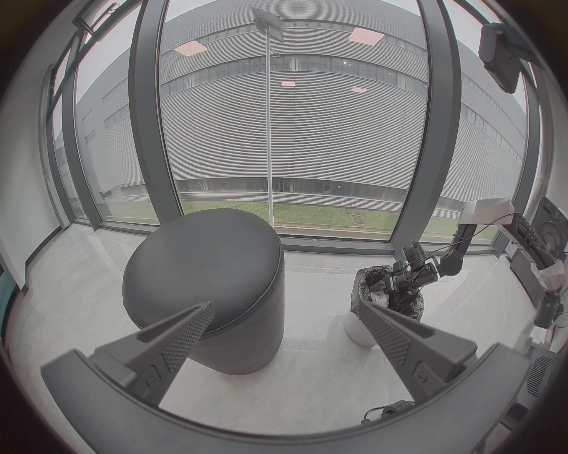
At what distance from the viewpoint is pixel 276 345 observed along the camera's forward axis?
0.389 meters

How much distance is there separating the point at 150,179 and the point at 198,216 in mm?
577

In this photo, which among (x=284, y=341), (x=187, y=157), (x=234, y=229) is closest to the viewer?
(x=234, y=229)

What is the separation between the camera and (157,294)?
6.93 inches

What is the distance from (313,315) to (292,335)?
0.118 m

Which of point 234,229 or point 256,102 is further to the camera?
point 256,102

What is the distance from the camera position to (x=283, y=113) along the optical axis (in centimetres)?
53.7

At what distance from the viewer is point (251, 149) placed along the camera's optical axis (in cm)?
63.3

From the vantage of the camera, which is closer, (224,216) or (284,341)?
(224,216)

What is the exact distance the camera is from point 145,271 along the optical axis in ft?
0.678

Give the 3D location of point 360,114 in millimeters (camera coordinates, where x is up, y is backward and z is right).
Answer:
(469, -504, 310)

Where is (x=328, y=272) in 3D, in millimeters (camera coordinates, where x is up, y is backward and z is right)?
(-222, -754, 222)

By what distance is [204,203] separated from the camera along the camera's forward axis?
0.820m

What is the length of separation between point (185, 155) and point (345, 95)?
0.784 meters

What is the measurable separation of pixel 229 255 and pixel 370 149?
2.301 ft

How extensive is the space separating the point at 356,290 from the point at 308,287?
27.5 centimetres

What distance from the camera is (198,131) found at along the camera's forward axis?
58.6cm

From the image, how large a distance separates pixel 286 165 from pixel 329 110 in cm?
29.8

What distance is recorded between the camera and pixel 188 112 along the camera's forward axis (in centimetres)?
52.9

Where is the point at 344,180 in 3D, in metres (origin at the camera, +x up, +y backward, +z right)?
(0.230, -0.685, 0.284)

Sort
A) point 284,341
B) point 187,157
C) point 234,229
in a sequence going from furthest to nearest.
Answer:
point 187,157, point 284,341, point 234,229

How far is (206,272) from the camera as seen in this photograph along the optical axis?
0.214m

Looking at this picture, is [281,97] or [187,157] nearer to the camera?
[281,97]
